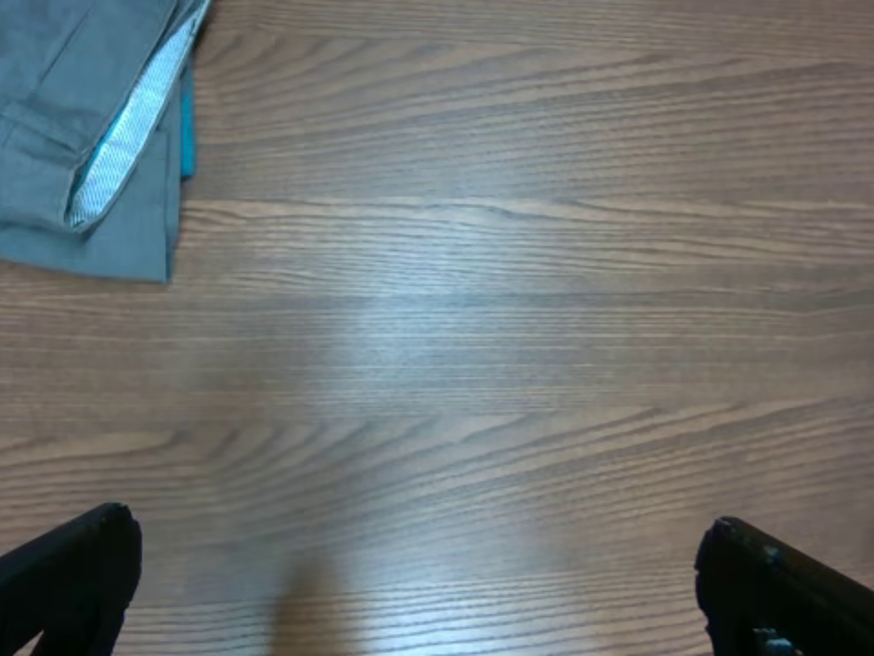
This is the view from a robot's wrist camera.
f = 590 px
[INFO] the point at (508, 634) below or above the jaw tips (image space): Below.
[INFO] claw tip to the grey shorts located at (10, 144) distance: 13.6 inches.
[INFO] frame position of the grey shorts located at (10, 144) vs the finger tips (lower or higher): Higher.
